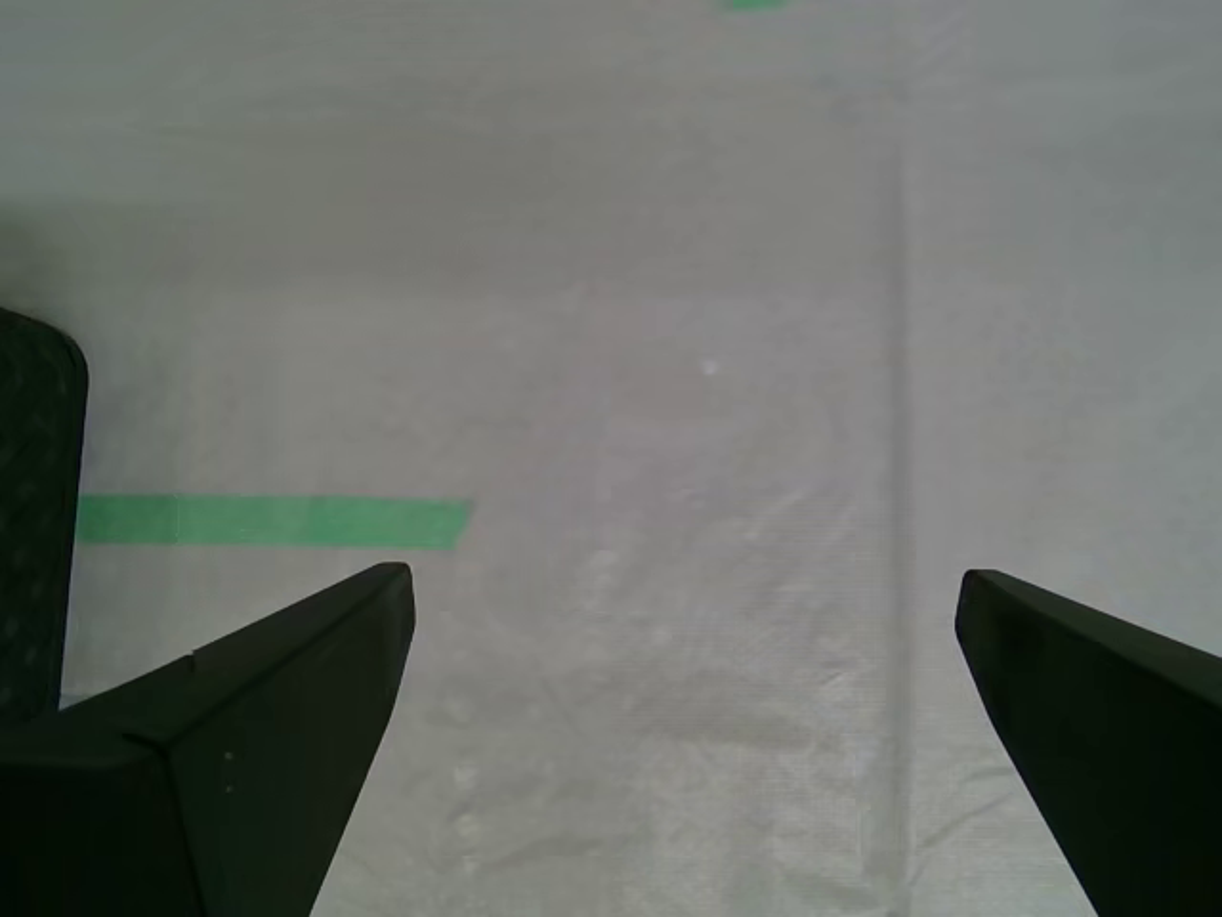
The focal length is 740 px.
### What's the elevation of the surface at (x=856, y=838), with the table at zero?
Its height is 0 mm.

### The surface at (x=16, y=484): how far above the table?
Its height is 29 mm.

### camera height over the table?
The camera is at 276 mm.

